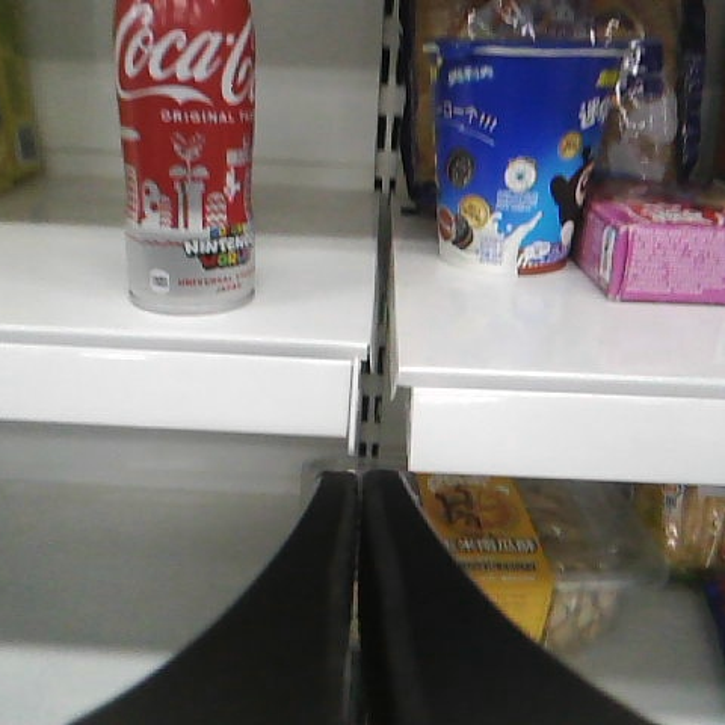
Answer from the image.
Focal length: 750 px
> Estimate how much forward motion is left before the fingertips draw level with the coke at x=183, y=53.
Projected onto the approach axis, the distance from the fingertips to the coke at x=183, y=53 comes to 7.1 in.
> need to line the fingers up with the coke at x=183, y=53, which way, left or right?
The lateral correction needed for the coke at x=183, y=53 is to the left.
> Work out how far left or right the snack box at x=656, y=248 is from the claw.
The sideways correction needed to align the end effector with the snack box at x=656, y=248 is 5.0 in to the right.
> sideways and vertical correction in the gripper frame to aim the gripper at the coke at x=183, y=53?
The alignment correction needed for the coke at x=183, y=53 in the gripper's own frame is 2.4 in to the left and 2.8 in up.
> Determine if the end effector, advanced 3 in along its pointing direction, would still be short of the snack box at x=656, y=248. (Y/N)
Y
